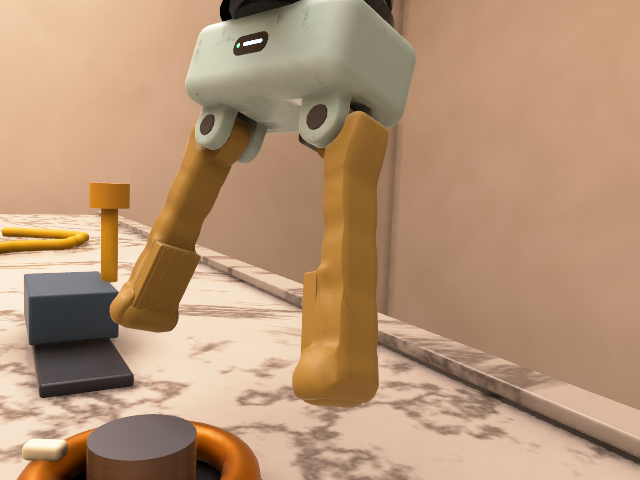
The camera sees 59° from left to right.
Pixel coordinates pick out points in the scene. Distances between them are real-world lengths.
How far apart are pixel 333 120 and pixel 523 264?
1878 mm

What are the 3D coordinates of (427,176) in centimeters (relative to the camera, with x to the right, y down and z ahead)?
(44.7, -26.4, 236.2)

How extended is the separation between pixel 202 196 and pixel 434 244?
2144mm

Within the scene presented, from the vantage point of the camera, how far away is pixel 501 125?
2.011 meters

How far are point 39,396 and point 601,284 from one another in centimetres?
168.8

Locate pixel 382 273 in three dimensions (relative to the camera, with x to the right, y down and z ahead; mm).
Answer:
(284, 152, 2585)

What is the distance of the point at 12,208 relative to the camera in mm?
1837

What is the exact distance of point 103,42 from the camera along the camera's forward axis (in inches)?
75.45

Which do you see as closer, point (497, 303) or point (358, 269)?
point (358, 269)

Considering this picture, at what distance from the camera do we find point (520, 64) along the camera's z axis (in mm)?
1934

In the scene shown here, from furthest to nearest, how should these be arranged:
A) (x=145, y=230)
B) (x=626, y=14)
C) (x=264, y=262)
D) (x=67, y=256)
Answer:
(x=264, y=262) > (x=626, y=14) > (x=145, y=230) > (x=67, y=256)

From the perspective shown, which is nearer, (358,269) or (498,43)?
(358,269)

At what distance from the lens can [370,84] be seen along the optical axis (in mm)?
195

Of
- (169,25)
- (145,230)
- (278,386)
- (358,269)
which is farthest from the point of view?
(169,25)

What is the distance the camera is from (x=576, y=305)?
1.755 m

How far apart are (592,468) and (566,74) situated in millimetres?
1766

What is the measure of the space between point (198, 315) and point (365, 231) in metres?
0.359

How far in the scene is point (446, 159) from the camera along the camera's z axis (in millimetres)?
2261

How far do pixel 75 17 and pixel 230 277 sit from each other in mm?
1545

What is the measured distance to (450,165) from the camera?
2241 mm

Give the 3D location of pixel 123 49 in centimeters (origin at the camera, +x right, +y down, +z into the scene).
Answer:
(-67.4, -65.4, 194.9)

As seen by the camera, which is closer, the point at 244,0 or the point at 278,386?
the point at 244,0

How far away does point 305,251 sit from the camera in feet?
7.803
